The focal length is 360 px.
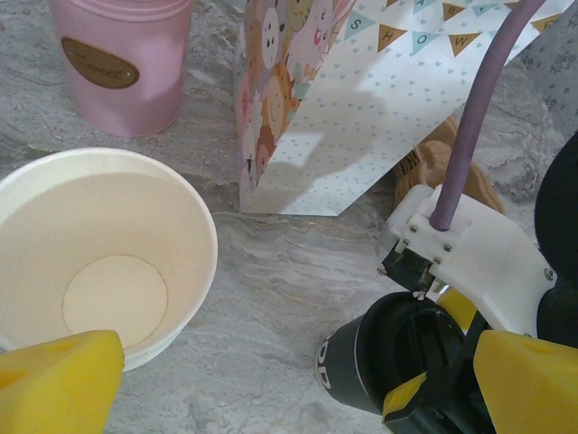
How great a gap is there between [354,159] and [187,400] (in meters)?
0.235

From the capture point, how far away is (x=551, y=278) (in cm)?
15.7

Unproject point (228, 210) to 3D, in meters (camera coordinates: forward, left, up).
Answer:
(0.357, 0.065, 0.007)

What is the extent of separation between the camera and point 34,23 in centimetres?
36.6

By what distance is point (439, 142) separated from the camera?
0.397 m

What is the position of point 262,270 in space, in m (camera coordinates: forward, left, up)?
(0.343, 0.030, -0.051)

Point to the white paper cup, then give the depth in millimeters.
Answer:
[108,262], 229 millimeters

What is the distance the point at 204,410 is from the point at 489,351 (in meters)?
0.255

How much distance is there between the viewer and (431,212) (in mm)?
163

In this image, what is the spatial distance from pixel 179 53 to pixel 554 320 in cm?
31.4

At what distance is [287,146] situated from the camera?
265 mm

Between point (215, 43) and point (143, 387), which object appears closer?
point (143, 387)

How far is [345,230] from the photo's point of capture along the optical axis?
398 mm

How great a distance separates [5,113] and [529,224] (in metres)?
0.651

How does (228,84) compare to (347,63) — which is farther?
(228,84)

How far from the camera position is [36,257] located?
0.167 m

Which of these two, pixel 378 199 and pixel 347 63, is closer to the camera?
pixel 347 63

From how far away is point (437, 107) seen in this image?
243mm
